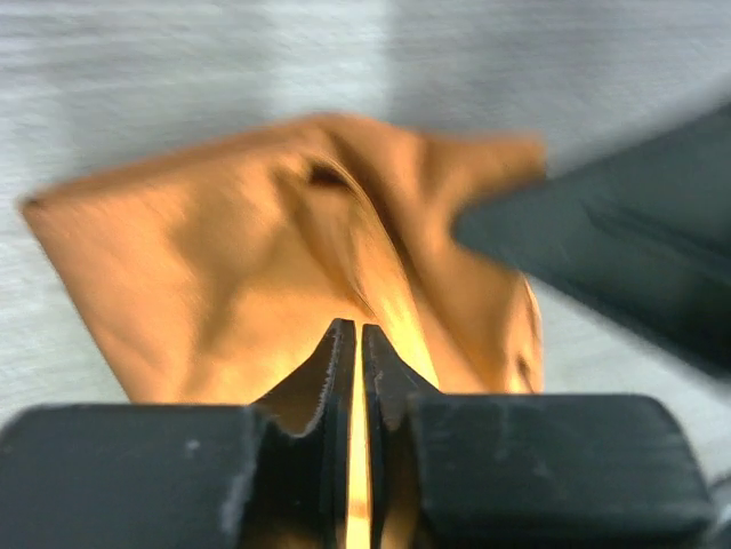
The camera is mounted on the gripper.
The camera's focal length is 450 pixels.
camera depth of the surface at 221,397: 6.2 inches
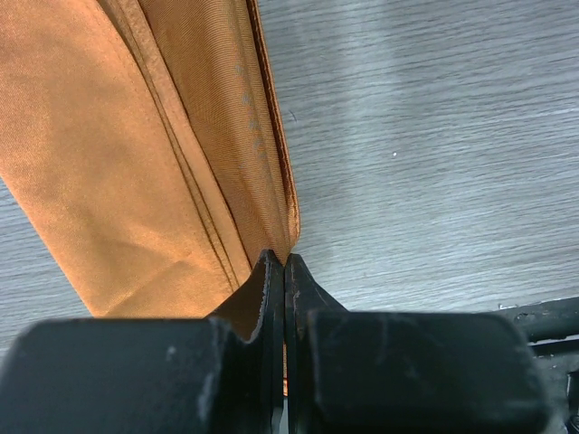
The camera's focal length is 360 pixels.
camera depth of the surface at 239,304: 3.6 inches
